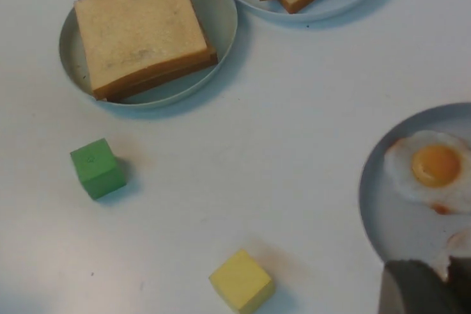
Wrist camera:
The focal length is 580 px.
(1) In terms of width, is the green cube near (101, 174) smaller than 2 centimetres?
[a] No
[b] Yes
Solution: a
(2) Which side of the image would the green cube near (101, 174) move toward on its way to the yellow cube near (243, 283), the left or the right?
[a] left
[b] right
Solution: b
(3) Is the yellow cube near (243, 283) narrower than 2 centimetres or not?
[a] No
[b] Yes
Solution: a
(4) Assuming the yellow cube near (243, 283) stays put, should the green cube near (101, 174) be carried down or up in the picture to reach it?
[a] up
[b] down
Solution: b
